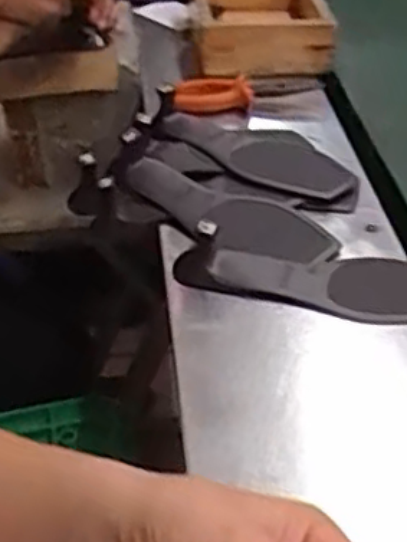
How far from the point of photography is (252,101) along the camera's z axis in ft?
2.90

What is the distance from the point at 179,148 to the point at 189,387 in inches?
11.85

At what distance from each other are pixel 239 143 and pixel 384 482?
0.41 metres

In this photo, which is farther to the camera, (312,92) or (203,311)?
(312,92)

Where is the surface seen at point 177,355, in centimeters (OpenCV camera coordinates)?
(-1.9, 6.2, 61.1)

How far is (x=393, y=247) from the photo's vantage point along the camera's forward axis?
27.26 inches

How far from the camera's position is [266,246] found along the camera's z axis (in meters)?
0.69

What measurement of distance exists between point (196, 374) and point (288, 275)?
11.5 centimetres

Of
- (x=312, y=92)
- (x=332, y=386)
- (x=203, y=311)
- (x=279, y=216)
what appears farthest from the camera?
(x=312, y=92)

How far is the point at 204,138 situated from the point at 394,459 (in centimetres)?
40.7

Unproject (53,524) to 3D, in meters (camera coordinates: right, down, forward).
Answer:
(-0.060, 0.103, 0.341)

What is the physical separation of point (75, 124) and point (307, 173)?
329 mm

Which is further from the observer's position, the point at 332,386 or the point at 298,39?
the point at 298,39

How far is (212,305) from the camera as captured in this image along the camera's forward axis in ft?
2.12

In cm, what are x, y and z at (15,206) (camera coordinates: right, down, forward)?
(-21.5, -7.4, 97.2)

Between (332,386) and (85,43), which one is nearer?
(332,386)

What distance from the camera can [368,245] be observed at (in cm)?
69.1

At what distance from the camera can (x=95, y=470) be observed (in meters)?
0.34

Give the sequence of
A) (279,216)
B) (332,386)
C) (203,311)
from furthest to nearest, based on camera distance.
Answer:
(279,216) > (203,311) > (332,386)

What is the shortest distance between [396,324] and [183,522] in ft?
1.13

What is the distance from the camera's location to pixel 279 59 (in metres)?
0.97

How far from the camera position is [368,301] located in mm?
624

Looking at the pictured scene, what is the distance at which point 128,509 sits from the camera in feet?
1.05
